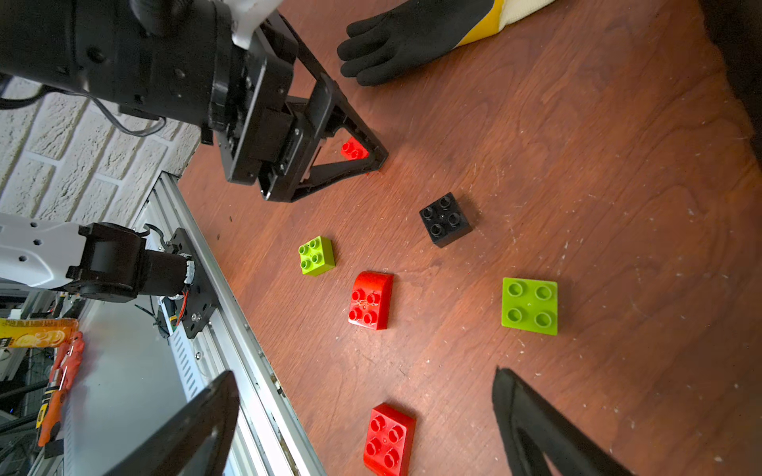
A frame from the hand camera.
### Compared with the jaws, is the flat lime brick on the left or the right?
right

### I need the approach-axis distance from the fingertips to the flat lime brick. Answer in inches. Number only.
3.0

